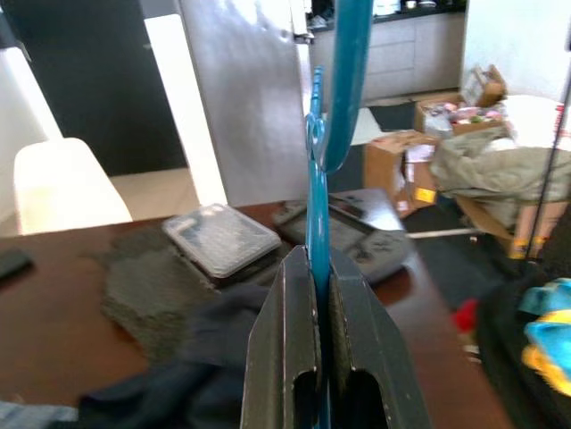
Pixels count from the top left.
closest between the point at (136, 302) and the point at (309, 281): The point at (309, 281).
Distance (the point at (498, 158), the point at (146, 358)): 138.5 centimeters.
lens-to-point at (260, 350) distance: 7.1 centimeters.
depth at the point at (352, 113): 6.9 centimeters.
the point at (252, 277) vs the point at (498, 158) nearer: The point at (252, 277).
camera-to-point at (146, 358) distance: 36.0 centimeters.
